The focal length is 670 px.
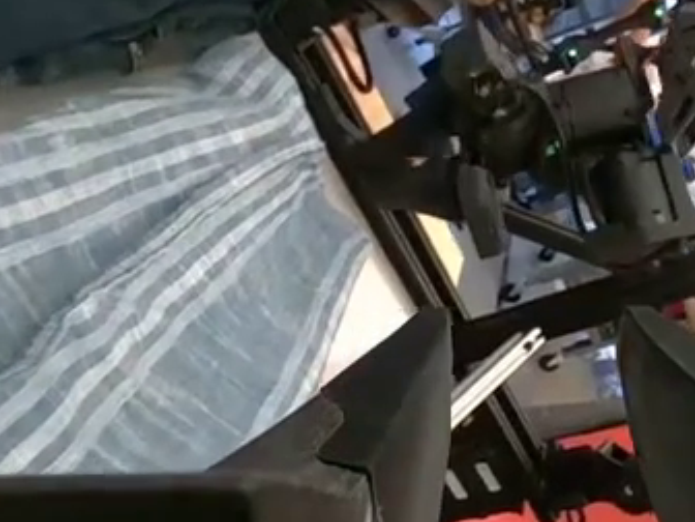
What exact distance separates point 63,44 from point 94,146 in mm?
54

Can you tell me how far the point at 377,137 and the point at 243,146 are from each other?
178 mm

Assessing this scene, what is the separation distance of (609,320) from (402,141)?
0.254 meters

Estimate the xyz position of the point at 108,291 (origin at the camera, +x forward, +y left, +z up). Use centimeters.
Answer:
(33.6, 10.8, -1.3)

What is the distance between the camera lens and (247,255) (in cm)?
43.0

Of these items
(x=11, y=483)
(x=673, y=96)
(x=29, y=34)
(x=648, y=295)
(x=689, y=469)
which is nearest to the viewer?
(x=11, y=483)

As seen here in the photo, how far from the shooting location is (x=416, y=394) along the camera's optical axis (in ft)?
0.250

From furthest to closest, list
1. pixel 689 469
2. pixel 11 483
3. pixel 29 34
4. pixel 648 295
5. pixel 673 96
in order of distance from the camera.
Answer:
pixel 648 295 → pixel 673 96 → pixel 29 34 → pixel 689 469 → pixel 11 483

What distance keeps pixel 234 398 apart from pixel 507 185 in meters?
0.242

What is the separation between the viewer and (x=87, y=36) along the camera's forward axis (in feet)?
1.074

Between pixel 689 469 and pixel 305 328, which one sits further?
pixel 305 328

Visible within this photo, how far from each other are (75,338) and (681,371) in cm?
28.6

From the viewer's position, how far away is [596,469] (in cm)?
73.0

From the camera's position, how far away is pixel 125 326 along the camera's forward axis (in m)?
0.338

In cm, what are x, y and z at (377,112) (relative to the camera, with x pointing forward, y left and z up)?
(66.1, -3.1, 14.6)

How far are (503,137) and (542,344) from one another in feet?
0.849

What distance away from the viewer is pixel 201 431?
36.0 cm

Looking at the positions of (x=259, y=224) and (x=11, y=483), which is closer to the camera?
(x=11, y=483)

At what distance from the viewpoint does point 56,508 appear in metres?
0.040

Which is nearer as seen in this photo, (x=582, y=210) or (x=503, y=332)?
(x=582, y=210)

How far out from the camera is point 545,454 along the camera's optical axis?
76.6 centimetres

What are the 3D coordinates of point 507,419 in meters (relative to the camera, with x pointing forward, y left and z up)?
(0.708, -0.172, -0.170)

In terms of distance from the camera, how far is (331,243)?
20.93 inches
